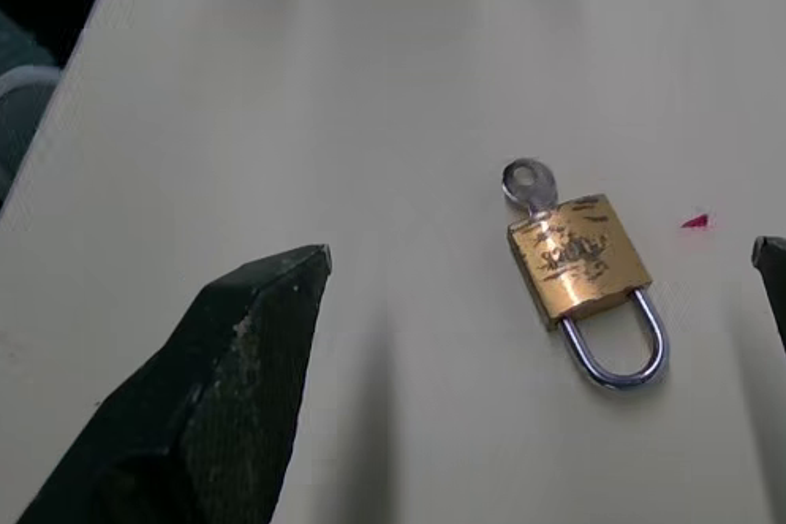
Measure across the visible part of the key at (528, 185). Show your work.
Real size ~ 1.3 cm
Edges: (504, 193), (554, 178)
Size in the image = sqrt((554 - 504)**2 + (193 - 178)**2) = 52 px
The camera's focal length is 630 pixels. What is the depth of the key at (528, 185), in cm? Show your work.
Depth = focal length * real size / size in the image = 630 * 1.3 / 52 = 15.8 cm
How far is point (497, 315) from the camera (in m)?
0.14
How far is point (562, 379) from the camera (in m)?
0.13
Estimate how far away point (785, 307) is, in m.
0.09
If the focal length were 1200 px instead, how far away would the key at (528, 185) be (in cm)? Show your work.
Depth = focal length * real size / size in the image = 1200 * 1.3 / 52 = 30.0 cm
